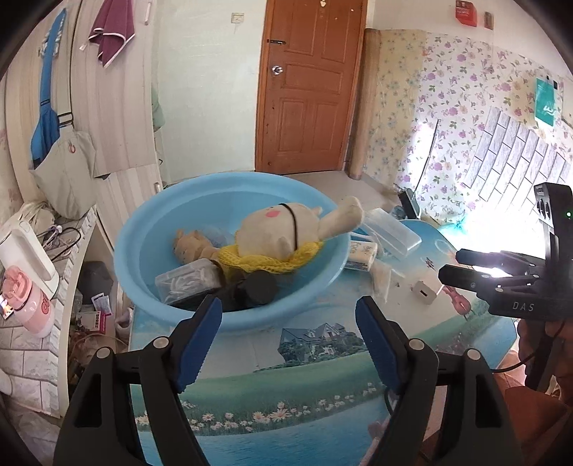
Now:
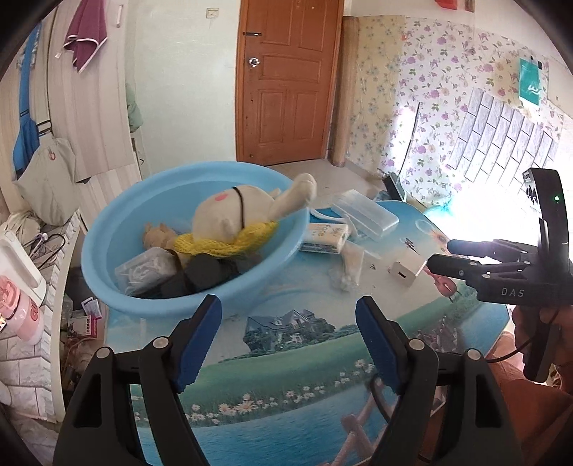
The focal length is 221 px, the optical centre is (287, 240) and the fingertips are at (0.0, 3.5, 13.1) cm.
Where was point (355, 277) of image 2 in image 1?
[384, 294]
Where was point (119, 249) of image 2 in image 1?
[149, 253]
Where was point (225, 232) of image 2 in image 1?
[282, 250]
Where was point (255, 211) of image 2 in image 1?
[306, 230]
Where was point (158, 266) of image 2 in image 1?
[204, 278]
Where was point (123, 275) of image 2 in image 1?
[164, 284]
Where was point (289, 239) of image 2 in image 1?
[335, 259]
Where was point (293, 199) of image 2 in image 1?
[343, 221]
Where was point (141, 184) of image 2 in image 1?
[173, 189]
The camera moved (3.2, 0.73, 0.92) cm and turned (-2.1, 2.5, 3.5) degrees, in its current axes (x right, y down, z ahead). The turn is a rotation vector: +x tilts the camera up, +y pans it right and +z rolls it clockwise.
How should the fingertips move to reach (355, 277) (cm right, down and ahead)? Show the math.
In image 1: (384, 294)
Lens distortion: too large to triangulate
Estimated depth ≈ 24.2 cm
Right of the camera ≈ 7.8 cm
Down from the camera ≈ 4.3 cm
Offset = (right, down, depth) − fingertips = (7.8, 4.3, 24.2) − (0.0, 3.5, 13.1) = (7.8, 0.8, 11.1) cm
Between the fingers? no
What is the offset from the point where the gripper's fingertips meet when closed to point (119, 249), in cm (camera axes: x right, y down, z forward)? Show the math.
In image 1: (149, 253)
Lens distortion: too large to triangulate
Estimated depth ≈ 20.7 cm
Right of the camera ≈ -20.1 cm
Down from the camera ≈ 1.1 cm
Offset = (right, down, depth) − fingertips = (-20.1, 1.1, 20.7) − (0.0, 3.5, 13.1) = (-20.1, -2.4, 7.6) cm
Between the fingers? no
